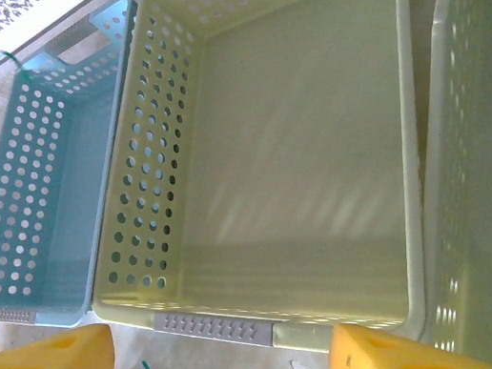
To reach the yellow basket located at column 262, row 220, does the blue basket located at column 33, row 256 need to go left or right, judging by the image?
right
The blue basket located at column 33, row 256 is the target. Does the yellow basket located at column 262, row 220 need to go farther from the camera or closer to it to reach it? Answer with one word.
farther
